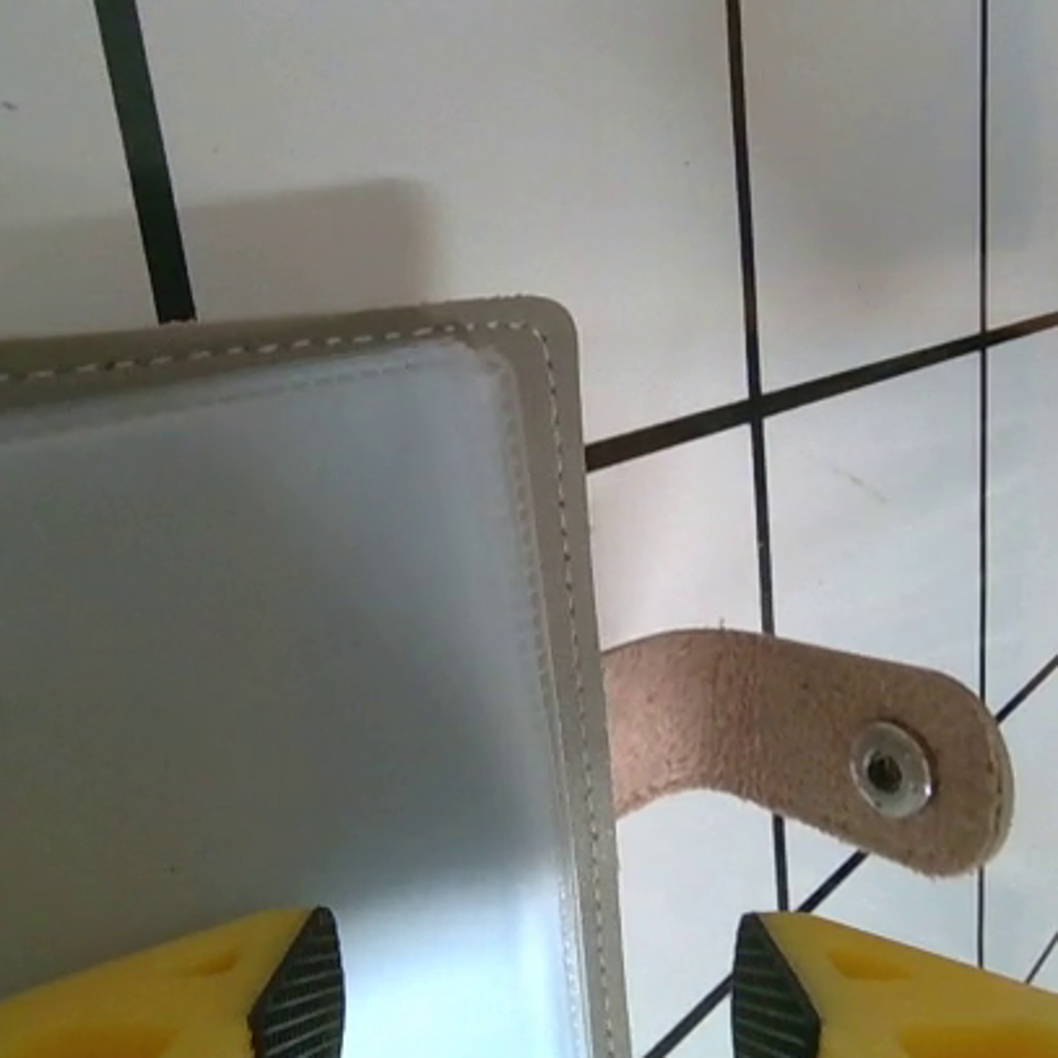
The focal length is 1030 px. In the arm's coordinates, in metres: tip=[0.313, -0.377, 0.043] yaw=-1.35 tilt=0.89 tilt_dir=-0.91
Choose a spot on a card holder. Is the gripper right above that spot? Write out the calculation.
Card holder: pixel (165, 682)
Spot straight below the gripper: (437, 913)
Error right in the image ≈ -0.025 m
Error up in the image ≈ 0.027 m
Image right, in the arm's axes = (cos(yaw), sin(yaw)) = (cos(-1.35), sin(-1.35)) = (0.219, -0.976)
Image up, in the arm's axes = (-sin(yaw), cos(yaw)) = (0.976, 0.219)
Move = error right * image right + error up * image up = -0.025 * (0.219, -0.976) + 0.027 * (0.976, 0.219) = (0.021, 0.030) m
Target = tip + move = (0.313, -0.377) + (0.021, 0.030) = (0.334, -0.347) m
Distance to move = sqrt(0.021^2 + 0.030^2) = 0.037 m
Lined up (within 0.02 m)? 0.037 >= 0.02, so no
